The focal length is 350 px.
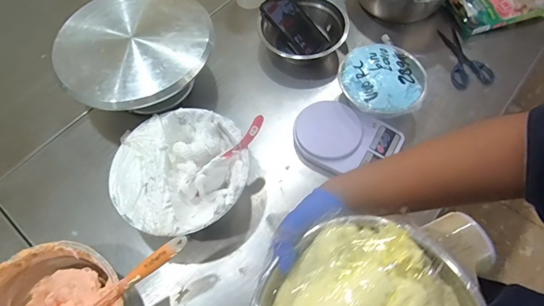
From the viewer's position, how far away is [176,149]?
0.627m

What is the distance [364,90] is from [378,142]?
103mm

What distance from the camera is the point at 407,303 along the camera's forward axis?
0.279 metres

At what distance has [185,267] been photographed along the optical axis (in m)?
0.607

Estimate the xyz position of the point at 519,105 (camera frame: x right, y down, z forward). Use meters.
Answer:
(1.108, -0.212, 1.543)

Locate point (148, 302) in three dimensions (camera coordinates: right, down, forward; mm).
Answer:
(-197, 240, 586)

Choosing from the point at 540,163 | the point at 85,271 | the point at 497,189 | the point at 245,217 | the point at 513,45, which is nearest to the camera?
the point at 540,163

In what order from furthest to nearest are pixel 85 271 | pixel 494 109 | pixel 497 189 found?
pixel 494 109 → pixel 85 271 → pixel 497 189

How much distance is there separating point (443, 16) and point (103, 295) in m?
0.900

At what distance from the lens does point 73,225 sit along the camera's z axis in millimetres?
649

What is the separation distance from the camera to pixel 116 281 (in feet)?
1.722

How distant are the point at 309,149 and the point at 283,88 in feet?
0.587

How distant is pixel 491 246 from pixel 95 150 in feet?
2.344

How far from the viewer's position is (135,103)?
2.046ft

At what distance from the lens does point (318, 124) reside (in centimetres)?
67.9

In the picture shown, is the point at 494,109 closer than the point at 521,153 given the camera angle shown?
No

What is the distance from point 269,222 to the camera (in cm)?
63.1

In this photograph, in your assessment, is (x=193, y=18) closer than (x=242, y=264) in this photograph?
No

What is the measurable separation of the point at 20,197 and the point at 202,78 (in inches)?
16.30

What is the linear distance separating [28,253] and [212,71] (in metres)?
0.469

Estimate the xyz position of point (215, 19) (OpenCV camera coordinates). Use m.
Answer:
(-0.136, -0.323, 0.851)

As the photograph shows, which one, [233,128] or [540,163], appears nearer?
[540,163]

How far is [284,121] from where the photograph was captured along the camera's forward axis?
0.735 metres
